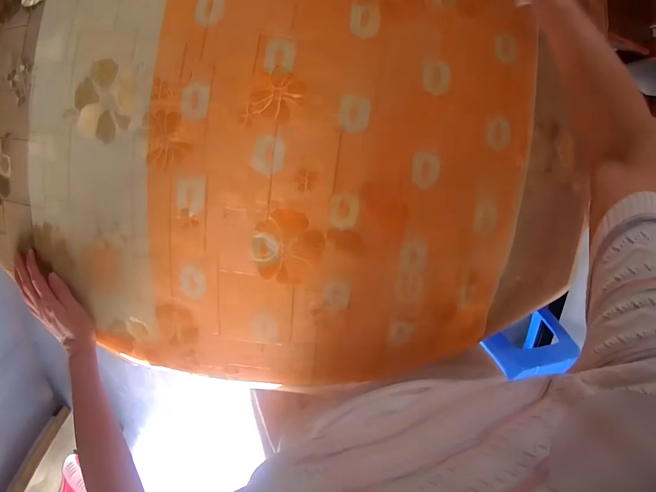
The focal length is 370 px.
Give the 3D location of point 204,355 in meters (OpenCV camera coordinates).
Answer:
(-0.150, 0.135, 0.415)

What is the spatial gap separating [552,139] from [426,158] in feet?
0.517

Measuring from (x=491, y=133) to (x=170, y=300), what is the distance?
15.64 inches

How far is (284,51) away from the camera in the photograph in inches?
12.41

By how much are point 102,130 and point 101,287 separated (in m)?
0.180

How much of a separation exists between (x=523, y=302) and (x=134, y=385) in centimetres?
153.4

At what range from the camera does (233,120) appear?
0.331 metres

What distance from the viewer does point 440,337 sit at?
1.377ft

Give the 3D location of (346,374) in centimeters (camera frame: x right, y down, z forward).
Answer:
(2.0, 16.0, 43.3)

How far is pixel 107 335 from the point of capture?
401 mm

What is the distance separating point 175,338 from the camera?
1.327ft

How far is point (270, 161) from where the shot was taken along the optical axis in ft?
1.134

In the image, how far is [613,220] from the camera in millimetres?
180

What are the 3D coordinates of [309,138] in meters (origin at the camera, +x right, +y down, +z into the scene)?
(-0.018, -0.102, 0.342)

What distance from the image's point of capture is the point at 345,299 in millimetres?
398

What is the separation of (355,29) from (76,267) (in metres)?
0.414

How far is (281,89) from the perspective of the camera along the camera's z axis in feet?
1.073

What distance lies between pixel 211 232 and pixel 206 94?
13.7 cm
